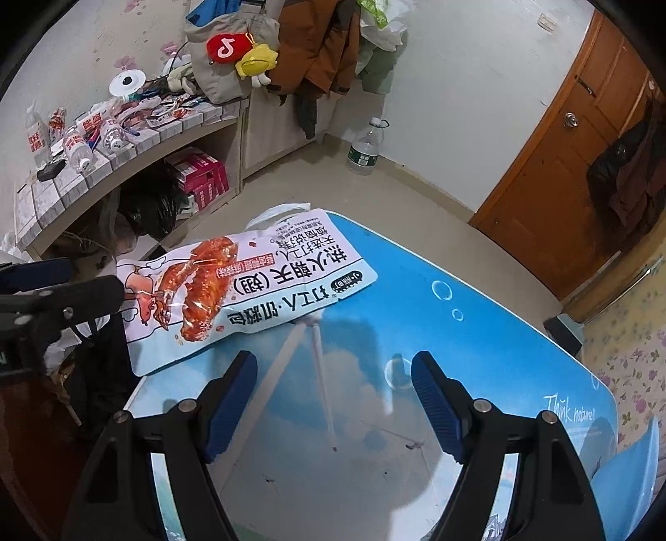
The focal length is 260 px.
Tell me which of the blue desk at [478, 333] and the chicken-wing snack pouch at [246, 291] sits nearer to the lens.
=> The closer one is the chicken-wing snack pouch.
0.25 metres — is point [283, 225] closer than that to the camera?
=> Yes
Verify: point [328, 205] has smaller depth from the camera than point [313, 347].
=> No
What's the camera depth reading for point [257, 144]?
=> The depth is 0.861 metres.
Which one's further back, point [439, 319] or point [295, 348]?
=> Point [439, 319] is farther.
how far away is point [226, 353] from the camera in this shot
=> 0.120 metres, roughly.
Can you estimate how far point [295, 348] is from point [439, 319]?
=> Straight line: 0.103 metres.
